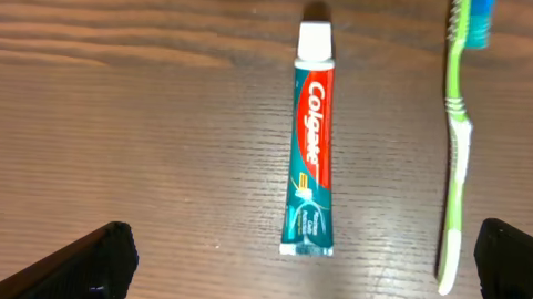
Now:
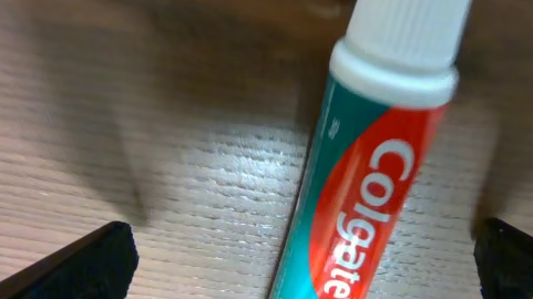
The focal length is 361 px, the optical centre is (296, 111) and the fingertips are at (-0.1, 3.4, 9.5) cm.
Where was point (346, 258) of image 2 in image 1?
[311, 139]
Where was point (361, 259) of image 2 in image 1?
[317, 138]
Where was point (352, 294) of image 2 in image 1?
[319, 161]
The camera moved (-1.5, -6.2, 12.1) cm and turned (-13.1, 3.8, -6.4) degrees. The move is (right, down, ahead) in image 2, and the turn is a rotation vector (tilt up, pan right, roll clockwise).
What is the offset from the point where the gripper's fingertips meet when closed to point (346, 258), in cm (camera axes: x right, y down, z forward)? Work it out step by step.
In image 1: (311, 139)
Lens distortion: small
Corrected for the turn = (311, 139) rotated by (13.1, -3.8, 6.4) degrees = (288, 56)
Parallax in y = 56 - 258 = -202 px
Pixels from centre = 56 - 111 = -55 px
Depth = (focal length × move down - pixels from centre × move ahead) / parallax = (361 × (-6.2) - (-55) × 12.1) / (-202) = (-2238.2 - (-665.5)) / (-202) = -1572.7 / (-202) = 7.8 cm
Right of the camera = (x - centre x) × depth / focal length = (346 - 296) × 7.8 / 361 = 1.1 cm
Down from the camera = (y - centre y) × depth / focal length = (258 - 111) × 7.8 / 361 = 3.2 cm
From the fingertips = (right, down, depth) - fingertips = (1.1, 3.2, 7.8) - (-0.1, 3.4, 9.5) = (1.2, -0.2, -1.7) cm
Would the fingertips close on that exact spot? yes
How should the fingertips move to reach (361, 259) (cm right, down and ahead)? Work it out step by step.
In image 1: (317, 138)
Lens distortion: small
Corrected for the turn = (317, 138) rotated by (13.1, -3.8, 6.4) degrees = (295, 56)
Parallax in y = 56 - 259 = -203 px
Pixels from centre = 56 - 111 = -55 px
Depth = (focal length × move down - pixels from centre × move ahead) / parallax = (361 × (-6.2) - (-55) × 12.1) / (-203) = (-2238.2 - (-665.5)) / (-203) = -1572.7 / (-203) = 7.7 cm
Right of the camera = (x - centre x) × depth / focal length = (361 - 296) × 7.7 / 361 = 1.4 cm
Down from the camera = (y - centre y) × depth / focal length = (259 - 111) × 7.7 / 361 = 3.2 cm
From the fingertips = (right, down, depth) - fingertips = (1.4, 3.2, 7.7) - (-0.1, 3.4, 9.5) = (1.5, -0.2, -1.8) cm
Would the fingertips close on that exact spot? yes
